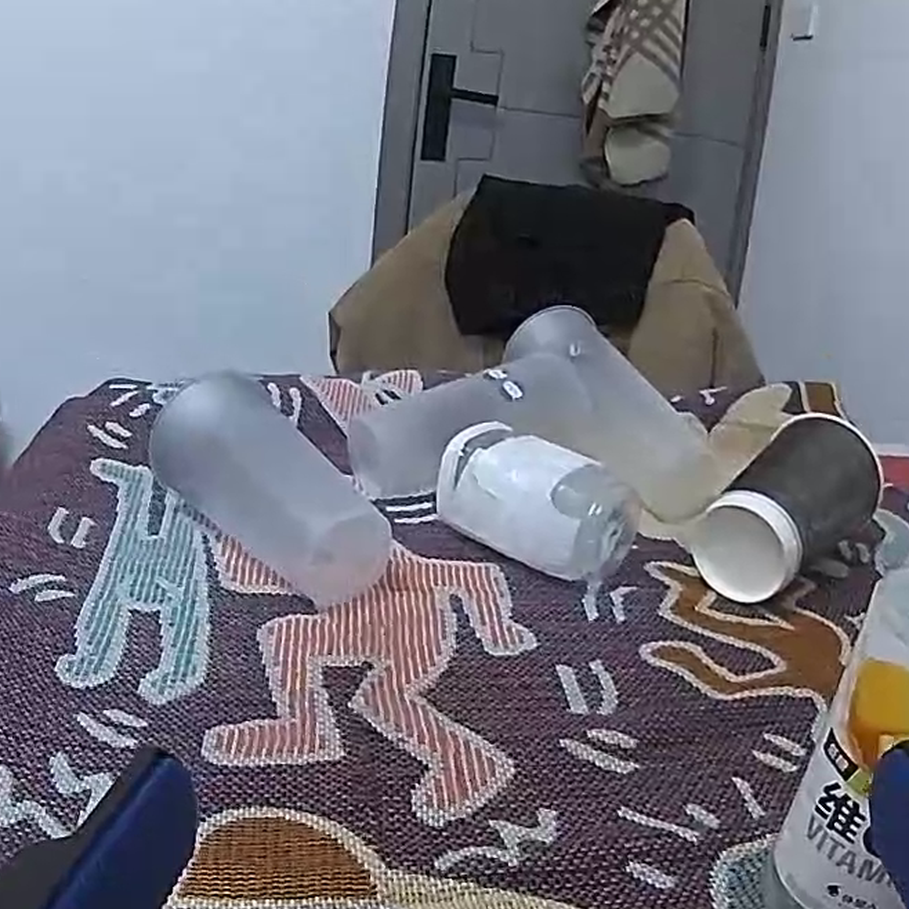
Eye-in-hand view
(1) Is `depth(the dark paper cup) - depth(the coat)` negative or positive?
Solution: Negative.
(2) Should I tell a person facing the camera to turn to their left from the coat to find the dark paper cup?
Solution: Yes.
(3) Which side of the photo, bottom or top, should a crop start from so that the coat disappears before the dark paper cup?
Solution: Top.
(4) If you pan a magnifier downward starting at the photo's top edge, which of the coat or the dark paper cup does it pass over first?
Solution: The coat.
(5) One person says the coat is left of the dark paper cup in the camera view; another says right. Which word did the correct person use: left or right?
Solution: Left.
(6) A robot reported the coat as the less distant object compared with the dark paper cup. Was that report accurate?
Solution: No.
